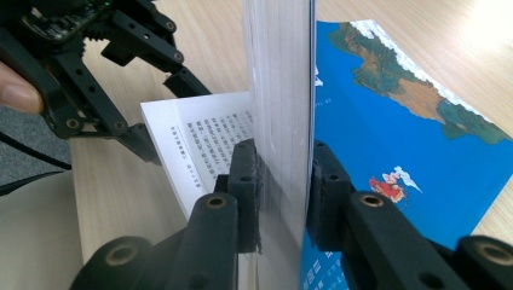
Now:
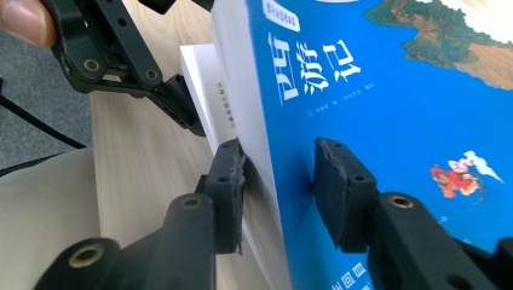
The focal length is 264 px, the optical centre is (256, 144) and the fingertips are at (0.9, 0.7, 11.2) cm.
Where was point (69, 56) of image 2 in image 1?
[55, 119]
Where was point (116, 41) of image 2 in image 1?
[89, 103]
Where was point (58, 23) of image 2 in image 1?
[45, 97]
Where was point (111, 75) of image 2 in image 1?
[87, 125]
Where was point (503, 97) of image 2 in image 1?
[423, 124]
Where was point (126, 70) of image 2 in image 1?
[98, 122]
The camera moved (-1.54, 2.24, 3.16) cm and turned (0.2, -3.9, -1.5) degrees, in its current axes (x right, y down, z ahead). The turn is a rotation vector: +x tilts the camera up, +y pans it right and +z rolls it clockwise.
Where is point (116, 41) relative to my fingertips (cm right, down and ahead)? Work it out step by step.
Match in image 1: (89, 103)
Lens distortion: small
Corrected for the turn = (89, 103) rotated by (-0.2, 3.9, 1.5) degrees = (114, 102)
Parallax in y = 102 - 41 = 61 px
Pixels from centre = 102 - 144 = -42 px
Depth = (focal length * move down - pixels from centre * move ahead) / parallax = (264 * 2.24 - (-42) * 3.16) / 61 = (591.36 - (-132.72)) / 61 = 724.08 / 61 = 11.9 cm
Right of the camera = (x - centre x) * depth / focal length = (116 - 256) * 11.9 / 264 = -6.3 cm
Down from the camera = (y - centre y) * depth / focal length = (41 - 144) * 11.9 / 264 = -4.6 cm
From the fingertips = (right, down, depth) - fingertips = (-6.3, -4.6, 11.9) - (0.9, 0.7, 11.2) = (-7.2, -5.3, 0.7) cm
If I closed now, would that point be between the fingertips? no
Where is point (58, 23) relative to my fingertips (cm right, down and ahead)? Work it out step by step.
Match in image 1: (45, 97)
Lens distortion: small
Corrected for the turn = (45, 97) rotated by (-0.2, 3.9, 1.5) degrees = (74, 95)
Parallax in y = 95 - 23 = 72 px
Pixels from centre = 95 - 144 = -49 px
Depth = (focal length * move down - pixels from centre * move ahead) / parallax = (264 * 2.24 - (-49) * 3.16) / 72 = (591.36 - (-154.84)) / 72 = 746.2 / 72 = 10.4 cm
Right of the camera = (x - centre x) * depth / focal length = (58 - 256) * 10.4 / 264 = -7.8 cm
Down from the camera = (y - centre y) * depth / focal length = (23 - 144) * 10.4 / 264 = -4.8 cm
From the fingertips = (right, down, depth) - fingertips = (-7.8, -4.8, 10.4) - (0.9, 0.7, 11.2) = (-8.7, -5.5, -0.8) cm
If I closed now, would that point be between the fingertips? no
